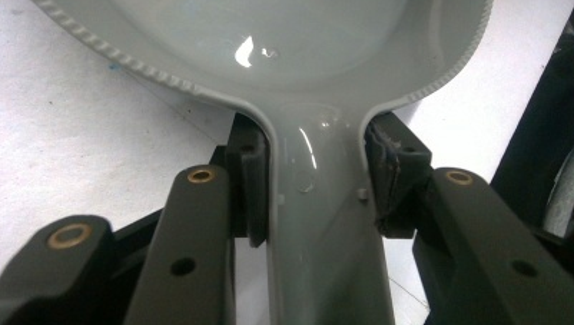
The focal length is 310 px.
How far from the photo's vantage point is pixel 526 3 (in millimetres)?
174

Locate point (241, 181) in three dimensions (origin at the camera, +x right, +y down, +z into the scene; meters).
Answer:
(-0.012, 0.005, 0.080)

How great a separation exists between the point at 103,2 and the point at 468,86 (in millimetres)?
160

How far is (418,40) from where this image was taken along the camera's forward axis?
0.12 m

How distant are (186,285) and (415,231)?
64 mm

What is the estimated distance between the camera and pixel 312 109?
0.319ft

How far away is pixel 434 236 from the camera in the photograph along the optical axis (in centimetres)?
7.3

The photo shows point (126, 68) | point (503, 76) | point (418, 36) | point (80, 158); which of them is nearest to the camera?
point (126, 68)

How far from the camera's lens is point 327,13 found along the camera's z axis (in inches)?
4.89

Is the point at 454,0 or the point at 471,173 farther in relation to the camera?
the point at 454,0

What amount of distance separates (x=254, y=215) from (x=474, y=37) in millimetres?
104

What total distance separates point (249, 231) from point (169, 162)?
4.3 cm

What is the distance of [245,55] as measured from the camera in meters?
0.11

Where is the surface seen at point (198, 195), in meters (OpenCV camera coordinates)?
(-0.020, 0.007, 0.070)

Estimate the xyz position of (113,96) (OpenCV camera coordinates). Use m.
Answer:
(-0.059, -0.022, 0.106)

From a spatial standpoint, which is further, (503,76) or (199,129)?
(503,76)

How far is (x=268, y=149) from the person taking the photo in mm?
87

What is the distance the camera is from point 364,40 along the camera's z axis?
126 millimetres

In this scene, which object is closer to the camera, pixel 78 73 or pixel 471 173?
pixel 471 173

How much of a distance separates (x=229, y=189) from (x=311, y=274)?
0.03m

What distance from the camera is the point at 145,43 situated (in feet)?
0.32

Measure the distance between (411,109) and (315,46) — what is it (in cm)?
5.5

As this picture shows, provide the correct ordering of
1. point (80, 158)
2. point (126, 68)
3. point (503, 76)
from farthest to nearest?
point (503, 76), point (80, 158), point (126, 68)
